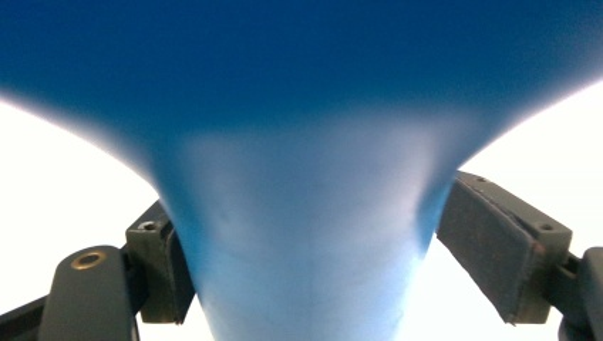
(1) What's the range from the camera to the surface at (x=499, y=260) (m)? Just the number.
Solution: 0.072
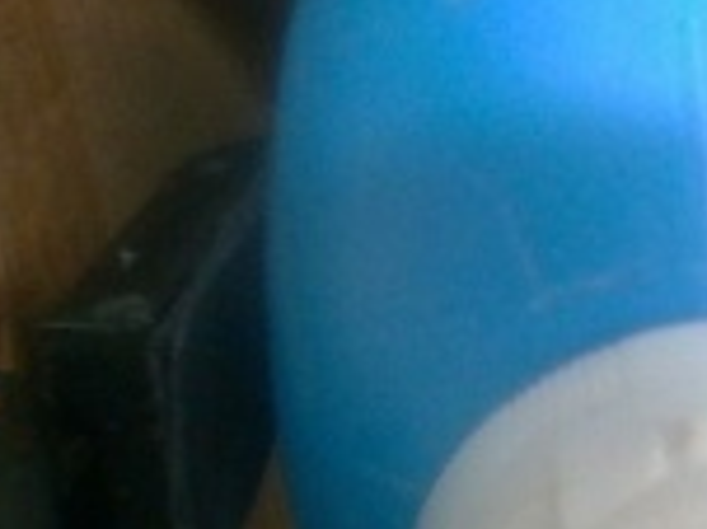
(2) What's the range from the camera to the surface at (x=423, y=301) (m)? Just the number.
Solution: 0.070
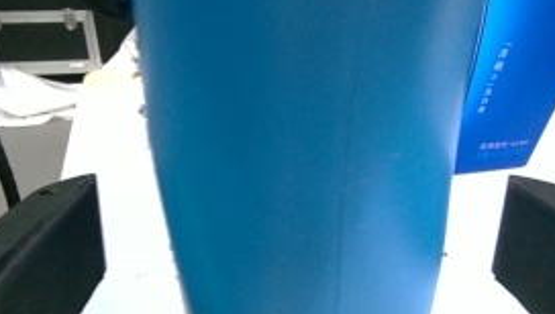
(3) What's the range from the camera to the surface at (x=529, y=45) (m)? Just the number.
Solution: 0.324
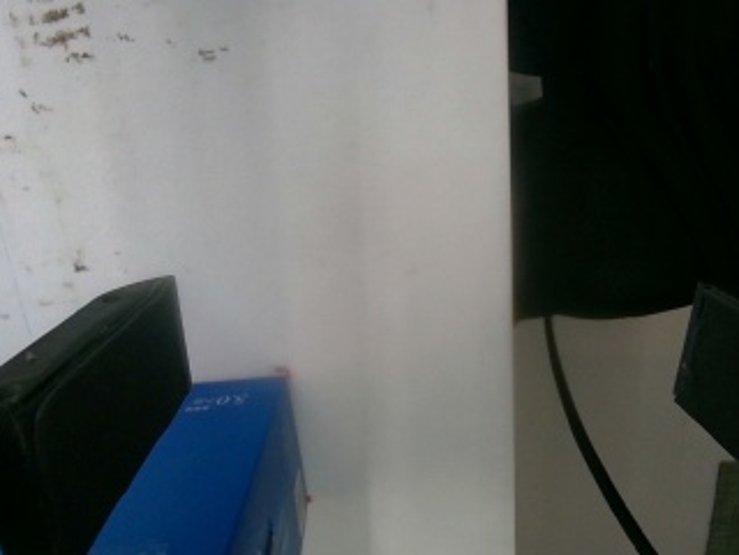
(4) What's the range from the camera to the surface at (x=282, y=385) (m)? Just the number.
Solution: 0.309
